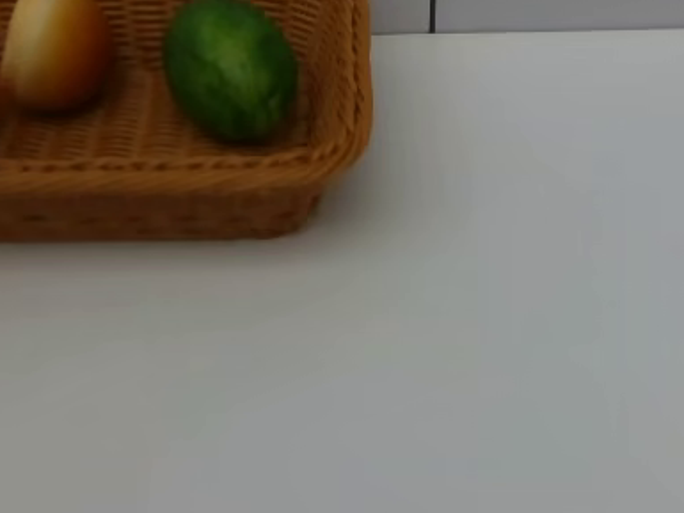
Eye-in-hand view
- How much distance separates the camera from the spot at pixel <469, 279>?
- approx. 52.9 cm
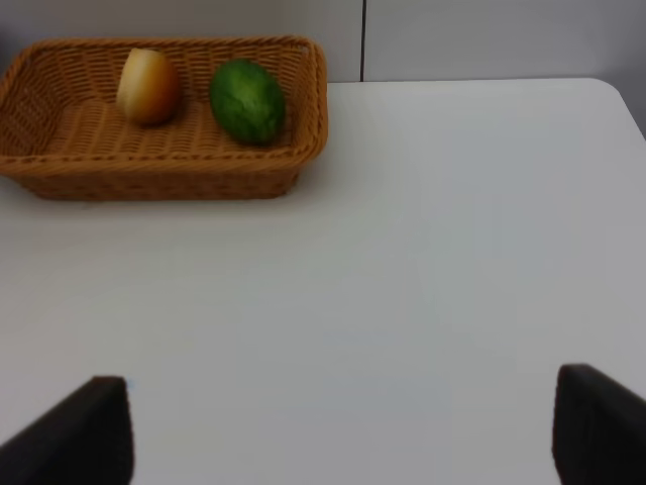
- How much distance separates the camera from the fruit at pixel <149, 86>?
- approx. 57.2 cm
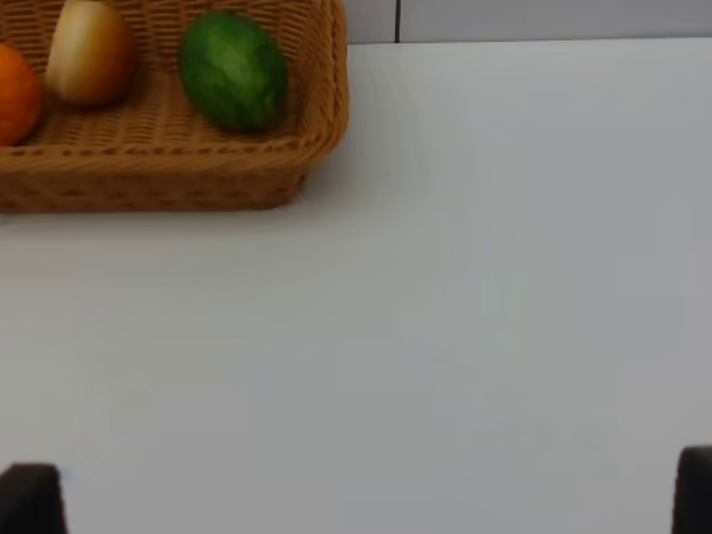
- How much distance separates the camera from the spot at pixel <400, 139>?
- approx. 60.5 cm
